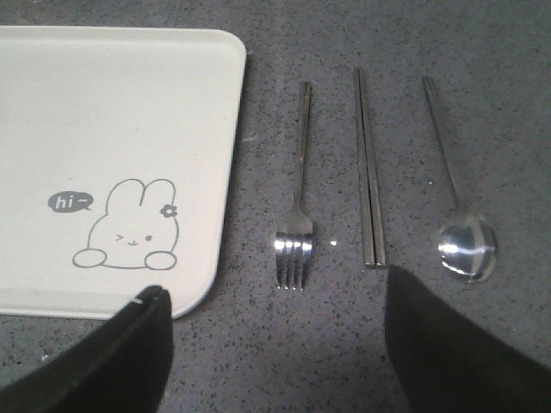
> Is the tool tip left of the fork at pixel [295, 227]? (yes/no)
yes
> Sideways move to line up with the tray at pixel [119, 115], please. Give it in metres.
left by 0.130 metres
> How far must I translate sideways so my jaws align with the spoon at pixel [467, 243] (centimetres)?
right by 12.2 centimetres
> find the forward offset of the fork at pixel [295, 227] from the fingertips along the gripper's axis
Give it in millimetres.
about 156 millimetres
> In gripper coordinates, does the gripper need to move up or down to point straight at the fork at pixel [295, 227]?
down
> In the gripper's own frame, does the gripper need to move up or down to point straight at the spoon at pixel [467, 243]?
down
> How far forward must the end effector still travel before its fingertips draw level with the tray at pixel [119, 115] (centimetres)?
about 24.9 centimetres
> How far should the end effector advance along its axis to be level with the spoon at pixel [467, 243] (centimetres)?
about 15.1 centimetres
